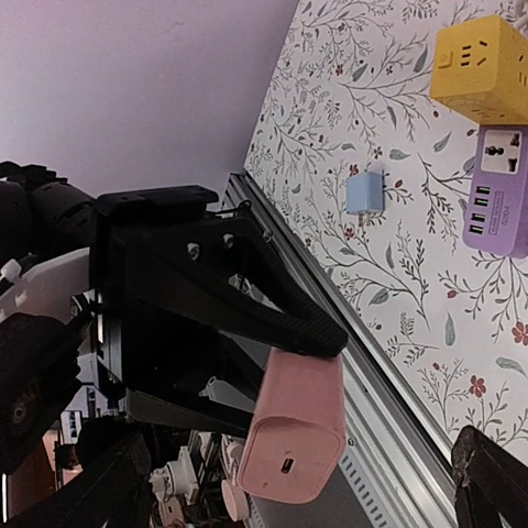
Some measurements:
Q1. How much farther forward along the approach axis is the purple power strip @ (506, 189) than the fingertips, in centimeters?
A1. About 18.1 centimeters

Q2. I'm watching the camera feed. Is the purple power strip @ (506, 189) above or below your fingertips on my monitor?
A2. Above

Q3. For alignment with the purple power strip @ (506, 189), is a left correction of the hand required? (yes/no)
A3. No

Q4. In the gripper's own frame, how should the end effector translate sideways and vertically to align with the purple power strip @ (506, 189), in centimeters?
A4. Right by 15.4 centimeters; up by 3.3 centimeters

